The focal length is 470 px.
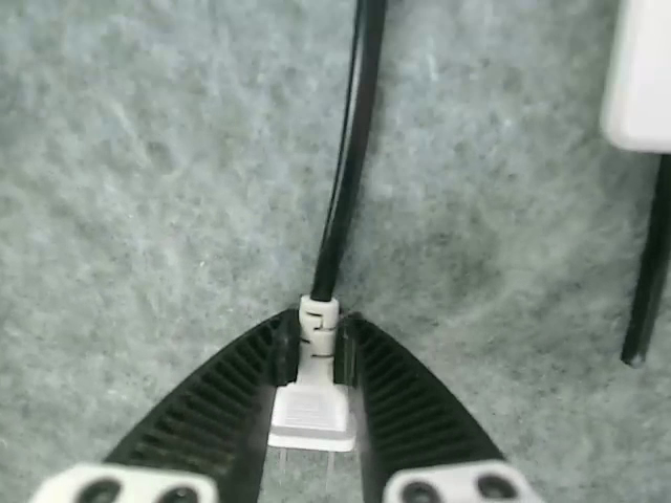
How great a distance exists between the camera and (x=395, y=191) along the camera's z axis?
4.10 inches

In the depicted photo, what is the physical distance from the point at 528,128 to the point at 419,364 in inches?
2.17

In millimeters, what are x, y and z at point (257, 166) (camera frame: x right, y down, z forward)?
(-19, -19, 102)

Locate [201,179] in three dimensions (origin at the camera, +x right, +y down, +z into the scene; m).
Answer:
(-0.032, -0.016, 0.104)

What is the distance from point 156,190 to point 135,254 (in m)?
0.02

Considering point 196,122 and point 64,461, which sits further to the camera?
point 64,461

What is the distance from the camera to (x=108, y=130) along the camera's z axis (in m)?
0.10

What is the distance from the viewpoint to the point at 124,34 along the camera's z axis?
0.09 meters

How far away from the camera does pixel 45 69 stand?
0.10m

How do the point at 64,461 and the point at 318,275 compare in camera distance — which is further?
the point at 64,461

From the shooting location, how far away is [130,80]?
0.10m

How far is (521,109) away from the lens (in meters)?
0.10

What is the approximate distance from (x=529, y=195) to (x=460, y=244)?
0.02 meters

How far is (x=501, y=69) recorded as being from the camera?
0.10 metres

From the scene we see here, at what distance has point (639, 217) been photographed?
107 millimetres

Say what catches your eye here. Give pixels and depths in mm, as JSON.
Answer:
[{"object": "plug", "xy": [310, 403], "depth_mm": 121}]

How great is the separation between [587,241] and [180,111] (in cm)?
9.4
